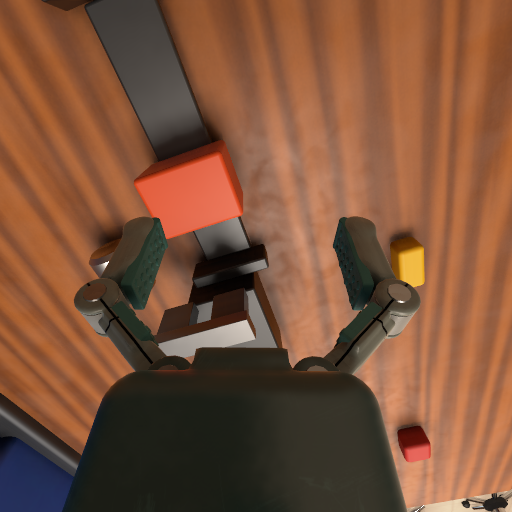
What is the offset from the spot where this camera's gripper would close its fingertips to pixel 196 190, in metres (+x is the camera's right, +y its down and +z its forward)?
(-0.048, -0.045, 0.127)

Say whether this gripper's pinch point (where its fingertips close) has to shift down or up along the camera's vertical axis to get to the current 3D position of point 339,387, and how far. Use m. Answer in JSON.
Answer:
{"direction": "down", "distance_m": 0.036}

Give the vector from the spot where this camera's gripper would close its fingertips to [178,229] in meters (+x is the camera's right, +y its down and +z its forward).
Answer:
(-0.068, -0.014, 0.145)

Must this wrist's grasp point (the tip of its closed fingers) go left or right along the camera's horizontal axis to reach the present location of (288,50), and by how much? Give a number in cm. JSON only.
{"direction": "right", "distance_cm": 3.1}

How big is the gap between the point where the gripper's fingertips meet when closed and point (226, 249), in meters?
0.224

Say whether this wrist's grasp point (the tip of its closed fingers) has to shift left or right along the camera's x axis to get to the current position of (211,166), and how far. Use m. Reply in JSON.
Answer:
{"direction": "left", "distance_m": 0.034}

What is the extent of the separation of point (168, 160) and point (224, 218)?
0.258 feet

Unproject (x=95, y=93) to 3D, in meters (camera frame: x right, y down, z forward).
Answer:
(-0.147, -0.148, 0.264)

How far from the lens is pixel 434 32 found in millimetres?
251

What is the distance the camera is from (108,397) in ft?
0.185

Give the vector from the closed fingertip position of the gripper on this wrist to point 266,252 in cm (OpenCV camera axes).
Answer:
(1.5, 0.7, 22.6)

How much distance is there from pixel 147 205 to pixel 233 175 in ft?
0.266

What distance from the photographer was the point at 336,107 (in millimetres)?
278

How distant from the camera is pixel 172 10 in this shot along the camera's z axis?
23.7cm

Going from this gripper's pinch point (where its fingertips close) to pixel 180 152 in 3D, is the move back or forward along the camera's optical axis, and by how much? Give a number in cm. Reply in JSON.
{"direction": "forward", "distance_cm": 16.4}

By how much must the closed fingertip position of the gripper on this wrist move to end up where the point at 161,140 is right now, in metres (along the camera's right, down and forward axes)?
(-0.088, -0.100, 0.158)

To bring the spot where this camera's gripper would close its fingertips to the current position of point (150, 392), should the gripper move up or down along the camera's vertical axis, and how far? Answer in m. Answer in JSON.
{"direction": "down", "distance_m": 0.037}

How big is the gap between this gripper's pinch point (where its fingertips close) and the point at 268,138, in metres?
0.202

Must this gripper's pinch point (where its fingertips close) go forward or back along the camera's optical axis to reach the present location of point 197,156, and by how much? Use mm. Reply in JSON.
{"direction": "forward", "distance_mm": 119}

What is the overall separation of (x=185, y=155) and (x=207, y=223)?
2.59 inches
